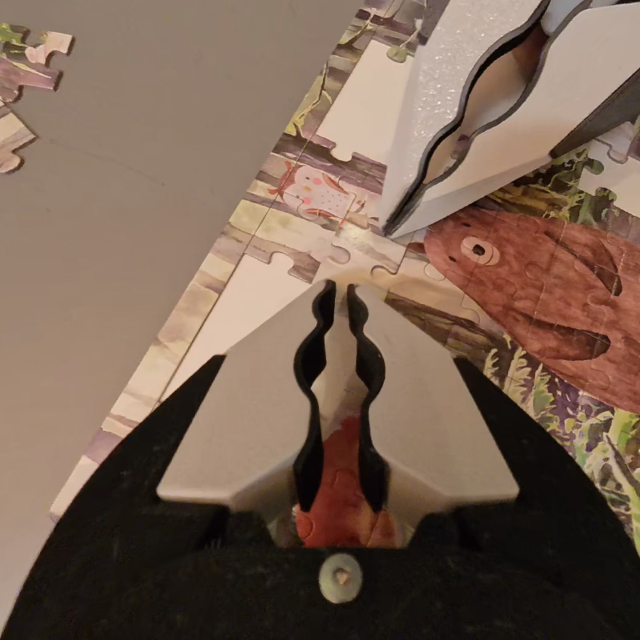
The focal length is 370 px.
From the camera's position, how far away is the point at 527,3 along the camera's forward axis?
109 mm

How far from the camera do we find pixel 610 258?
16.6cm

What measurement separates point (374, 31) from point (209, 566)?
238 mm

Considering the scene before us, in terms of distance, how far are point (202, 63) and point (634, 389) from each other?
0.249 metres

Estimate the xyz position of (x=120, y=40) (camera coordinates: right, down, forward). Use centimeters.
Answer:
(-9.4, -13.4, 18.8)

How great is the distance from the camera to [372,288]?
160 millimetres

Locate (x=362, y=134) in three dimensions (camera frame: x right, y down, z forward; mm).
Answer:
(22, -90, 179)

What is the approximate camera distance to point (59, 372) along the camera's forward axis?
148 millimetres

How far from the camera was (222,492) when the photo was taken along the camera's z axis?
6.5cm

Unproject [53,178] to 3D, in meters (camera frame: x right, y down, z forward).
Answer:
(-0.112, -0.060, 0.169)

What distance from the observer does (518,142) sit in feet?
0.402

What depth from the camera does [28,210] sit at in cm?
16.5

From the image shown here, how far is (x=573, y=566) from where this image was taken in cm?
5.2

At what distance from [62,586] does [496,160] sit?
154mm

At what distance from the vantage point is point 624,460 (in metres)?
0.143

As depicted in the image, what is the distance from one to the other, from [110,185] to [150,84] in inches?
2.18
